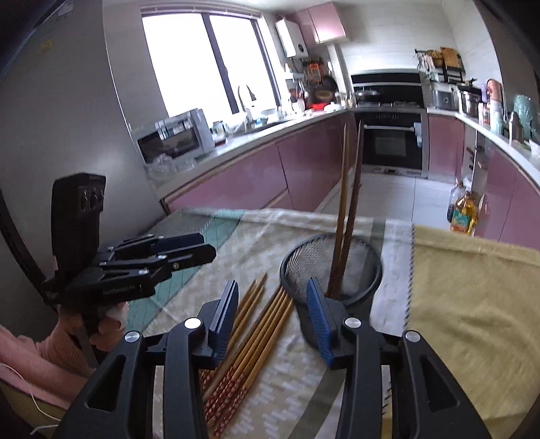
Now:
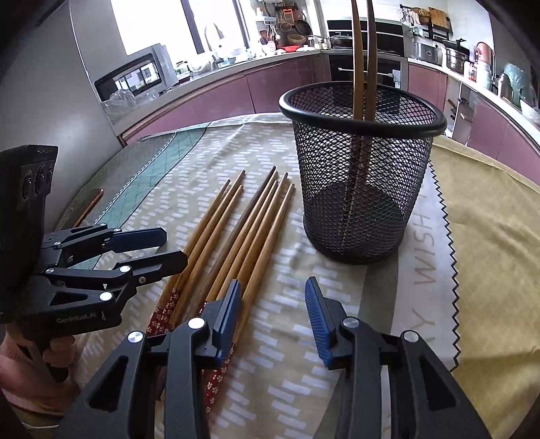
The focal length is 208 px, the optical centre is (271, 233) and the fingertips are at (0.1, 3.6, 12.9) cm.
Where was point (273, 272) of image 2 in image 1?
[276, 352]
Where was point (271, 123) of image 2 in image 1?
[290, 225]
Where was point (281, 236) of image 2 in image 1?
[284, 330]
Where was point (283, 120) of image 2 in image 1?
[300, 222]
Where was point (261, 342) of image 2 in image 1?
[263, 389]
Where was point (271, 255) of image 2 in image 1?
[276, 341]
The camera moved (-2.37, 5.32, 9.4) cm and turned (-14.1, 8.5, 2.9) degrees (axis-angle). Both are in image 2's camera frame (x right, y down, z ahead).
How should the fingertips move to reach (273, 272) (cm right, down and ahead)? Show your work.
Match in image 1: (276, 352)
Lens distortion: too large to triangulate
Depth by eye: about 14.1 cm
Right of the camera = (x - centre x) * depth / focal length = (273 - 271) * 14.1 / 208 = 0.1 cm
Down from the camera = (y - centre y) * depth / focal length = (272 - 233) * 14.1 / 208 = 2.6 cm
Offset = (right, down, depth) - fingertips = (0.1, 2.6, 14.1) - (0.1, 3.6, 12.9) = (0.0, -1.0, 1.2) cm
Between the fingers? maybe
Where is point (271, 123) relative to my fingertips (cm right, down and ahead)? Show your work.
Match in image 1: (290, 225)
Lens distortion: too large to triangulate
Depth by eye: about 27.9 cm
Right of the camera: about -0.1 cm
Down from the camera: about -16.5 cm
Offset = (right, down, depth) - fingertips = (-0.1, -16.5, 27.9) - (0.1, 3.6, 12.9) = (-0.2, -20.1, 15.0) cm
Between the fingers? no
